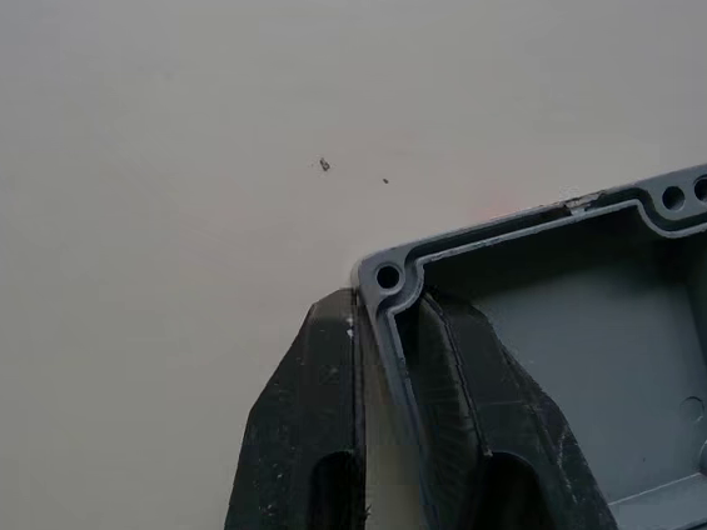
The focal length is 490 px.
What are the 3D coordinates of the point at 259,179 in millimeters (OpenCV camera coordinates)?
(-20, -18, 104)

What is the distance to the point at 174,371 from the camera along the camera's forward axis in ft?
0.339

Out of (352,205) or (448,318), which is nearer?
(448,318)

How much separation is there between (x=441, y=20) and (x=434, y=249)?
5.3 centimetres

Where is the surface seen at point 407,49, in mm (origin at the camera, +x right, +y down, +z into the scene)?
(11, -46, 105)

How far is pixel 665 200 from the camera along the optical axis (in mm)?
93

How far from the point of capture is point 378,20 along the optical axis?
0.345 ft

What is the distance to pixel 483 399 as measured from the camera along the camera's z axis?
2.51 inches

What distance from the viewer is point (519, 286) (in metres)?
0.100

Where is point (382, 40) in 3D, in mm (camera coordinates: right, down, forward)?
(6, -48, 105)

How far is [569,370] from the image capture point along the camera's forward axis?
10.0cm

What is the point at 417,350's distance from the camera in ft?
0.294

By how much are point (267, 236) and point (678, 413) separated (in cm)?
9.1

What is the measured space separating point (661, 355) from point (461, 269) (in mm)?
44

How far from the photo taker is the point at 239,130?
0.340 feet

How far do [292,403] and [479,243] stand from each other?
4.5 cm

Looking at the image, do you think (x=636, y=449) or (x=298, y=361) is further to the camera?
(x=636, y=449)

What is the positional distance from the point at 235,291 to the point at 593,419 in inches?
3.03

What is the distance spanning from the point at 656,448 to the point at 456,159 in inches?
2.79

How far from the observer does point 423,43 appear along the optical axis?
0.106 meters
